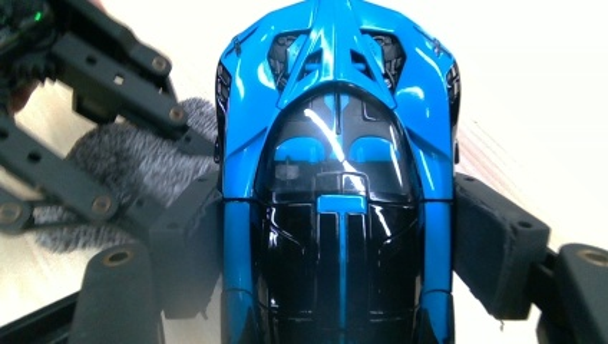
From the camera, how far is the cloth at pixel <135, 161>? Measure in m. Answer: about 0.119 metres
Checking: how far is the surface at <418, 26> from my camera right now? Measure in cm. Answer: about 8.0 centimetres
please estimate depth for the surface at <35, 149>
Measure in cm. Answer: about 9.3 centimetres
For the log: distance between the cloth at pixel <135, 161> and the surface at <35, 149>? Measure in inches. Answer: about 1.2 inches
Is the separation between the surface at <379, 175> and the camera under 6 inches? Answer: yes
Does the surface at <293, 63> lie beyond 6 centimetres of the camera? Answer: yes
